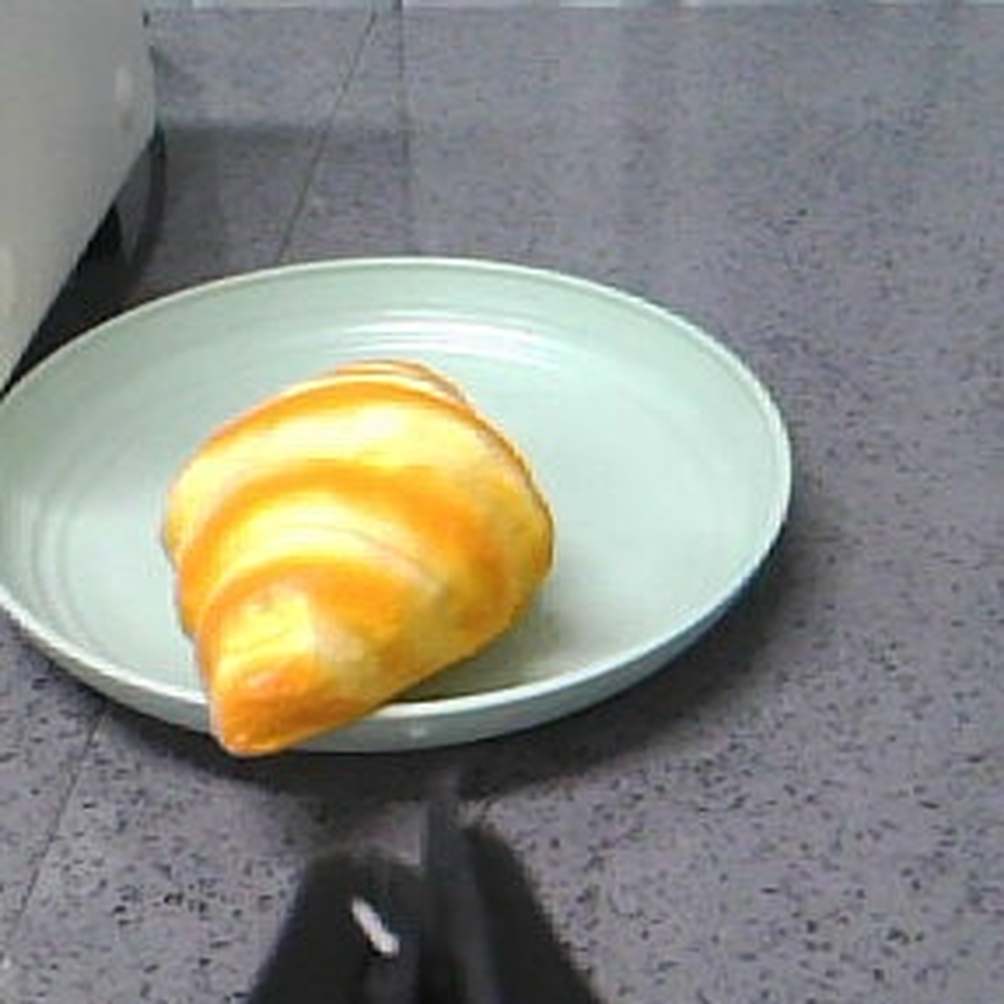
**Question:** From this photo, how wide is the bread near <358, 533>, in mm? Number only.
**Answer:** 76

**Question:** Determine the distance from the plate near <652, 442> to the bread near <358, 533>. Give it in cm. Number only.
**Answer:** 13.5

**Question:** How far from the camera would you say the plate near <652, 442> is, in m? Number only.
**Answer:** 0.440

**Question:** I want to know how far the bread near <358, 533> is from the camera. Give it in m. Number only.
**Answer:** 0.329

